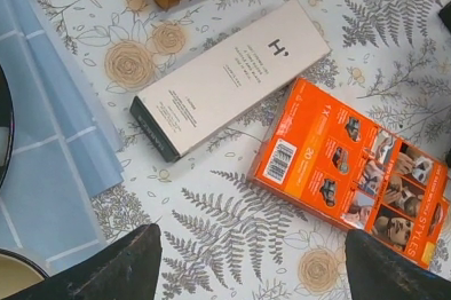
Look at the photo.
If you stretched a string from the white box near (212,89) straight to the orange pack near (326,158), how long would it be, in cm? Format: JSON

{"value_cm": 11.4}

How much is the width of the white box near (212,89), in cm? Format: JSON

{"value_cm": 5.4}

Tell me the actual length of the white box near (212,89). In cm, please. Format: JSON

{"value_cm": 17.0}

